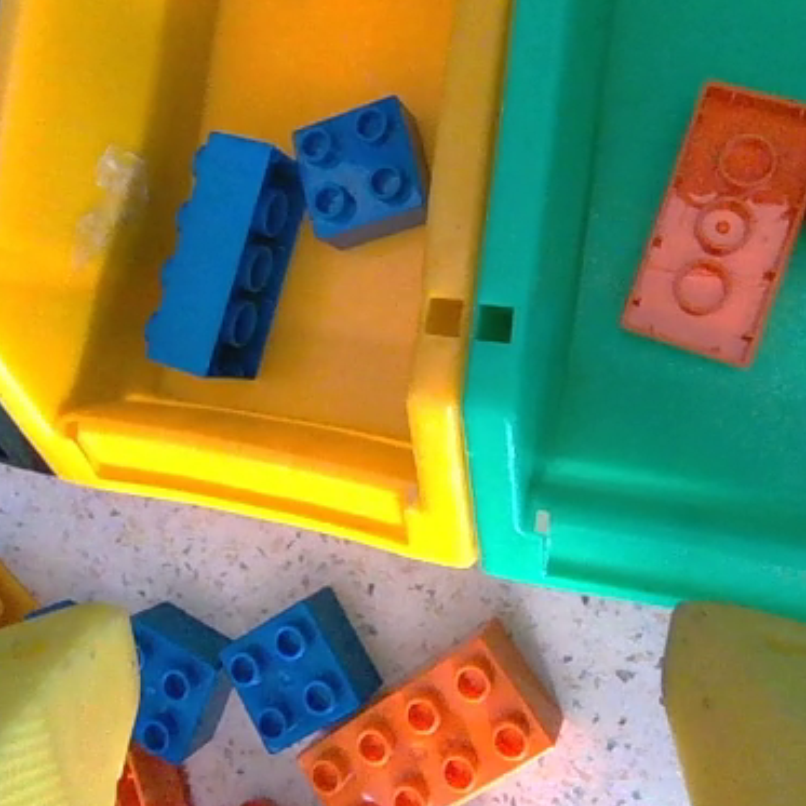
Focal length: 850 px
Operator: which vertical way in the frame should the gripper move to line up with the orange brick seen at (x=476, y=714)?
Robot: down
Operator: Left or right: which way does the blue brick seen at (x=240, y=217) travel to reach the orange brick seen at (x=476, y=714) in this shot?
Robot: right
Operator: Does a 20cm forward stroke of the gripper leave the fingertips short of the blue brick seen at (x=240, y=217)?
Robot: nope
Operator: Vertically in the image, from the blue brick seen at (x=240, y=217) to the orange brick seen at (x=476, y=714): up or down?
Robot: down
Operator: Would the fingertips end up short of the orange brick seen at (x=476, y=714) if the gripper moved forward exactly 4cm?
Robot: yep
